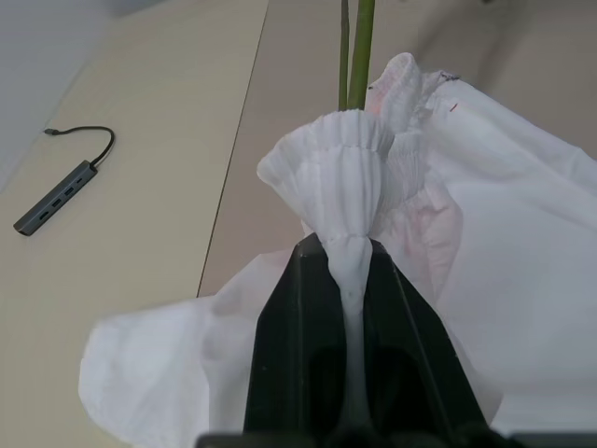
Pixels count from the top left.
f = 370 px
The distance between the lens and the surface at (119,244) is 36.8 cm.
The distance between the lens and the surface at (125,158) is 45.6 cm.
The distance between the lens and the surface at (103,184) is 44.3 cm.
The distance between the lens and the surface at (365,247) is 7.3 cm.
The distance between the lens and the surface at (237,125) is 40.8 cm.
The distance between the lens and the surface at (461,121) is 26.0 cm.
